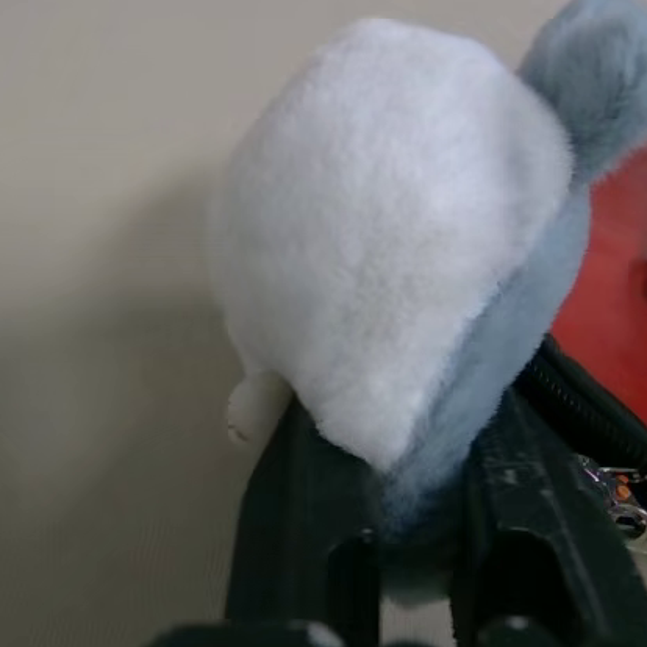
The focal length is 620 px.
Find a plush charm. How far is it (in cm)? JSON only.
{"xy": [399, 214], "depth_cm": 6.4}
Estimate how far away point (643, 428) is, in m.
0.11
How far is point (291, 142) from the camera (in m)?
0.07
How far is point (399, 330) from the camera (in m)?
0.06
